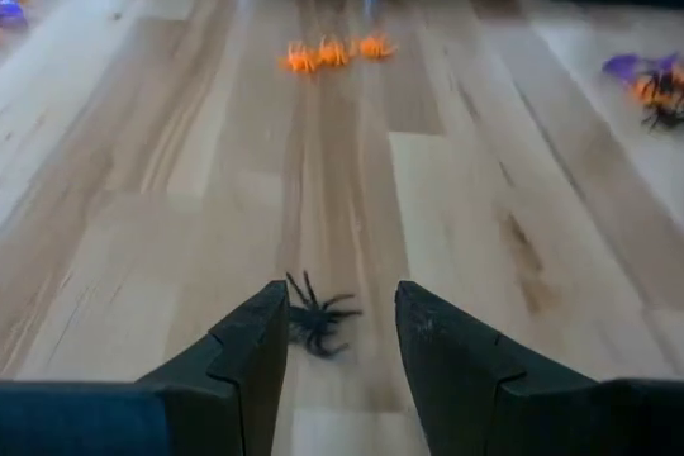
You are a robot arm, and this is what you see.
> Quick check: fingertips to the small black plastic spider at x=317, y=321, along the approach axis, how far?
3.0 centimeters
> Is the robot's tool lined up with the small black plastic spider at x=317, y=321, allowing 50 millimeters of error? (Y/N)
Y
